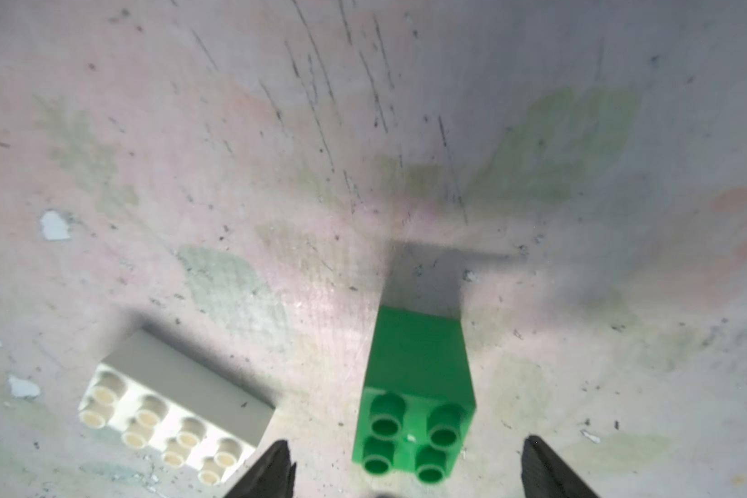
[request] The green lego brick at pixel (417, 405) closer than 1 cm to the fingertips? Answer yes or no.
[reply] No
